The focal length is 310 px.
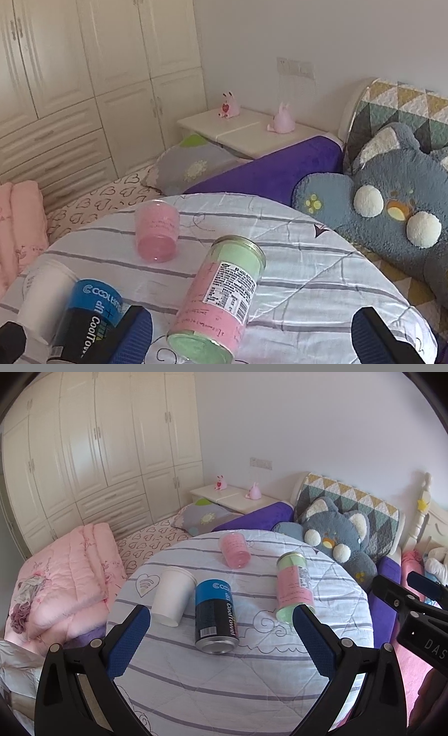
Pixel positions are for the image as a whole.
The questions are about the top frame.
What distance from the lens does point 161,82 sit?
2.04 meters

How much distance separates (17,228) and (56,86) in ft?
3.41

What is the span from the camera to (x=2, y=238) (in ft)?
3.00

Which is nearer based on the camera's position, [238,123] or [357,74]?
[357,74]

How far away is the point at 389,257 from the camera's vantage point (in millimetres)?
702

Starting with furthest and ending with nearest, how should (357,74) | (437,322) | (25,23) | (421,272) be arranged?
(25,23) > (357,74) > (421,272) > (437,322)

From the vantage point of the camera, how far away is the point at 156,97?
2.06m

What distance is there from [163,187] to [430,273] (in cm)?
113.4

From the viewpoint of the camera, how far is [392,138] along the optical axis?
2.540ft

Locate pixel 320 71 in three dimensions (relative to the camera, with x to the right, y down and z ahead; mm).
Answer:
(414, -510, 1273)

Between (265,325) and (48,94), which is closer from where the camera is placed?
(265,325)

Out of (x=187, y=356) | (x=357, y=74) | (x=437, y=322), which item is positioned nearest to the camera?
(x=187, y=356)

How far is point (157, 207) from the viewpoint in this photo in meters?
0.42

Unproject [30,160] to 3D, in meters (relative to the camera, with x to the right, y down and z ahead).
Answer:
(-1.241, -0.186, 1.694)

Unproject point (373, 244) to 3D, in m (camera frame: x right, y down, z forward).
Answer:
(0.398, 0.158, 0.738)

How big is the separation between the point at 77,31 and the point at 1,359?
2004 mm

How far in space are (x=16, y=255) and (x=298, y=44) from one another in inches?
56.65

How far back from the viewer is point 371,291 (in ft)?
1.01

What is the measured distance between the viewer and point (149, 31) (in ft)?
6.09

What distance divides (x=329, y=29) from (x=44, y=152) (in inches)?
68.65

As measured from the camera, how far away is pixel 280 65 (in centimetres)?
148.2

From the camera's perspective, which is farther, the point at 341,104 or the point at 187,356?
the point at 341,104

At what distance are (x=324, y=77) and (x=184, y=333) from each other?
50.52 inches
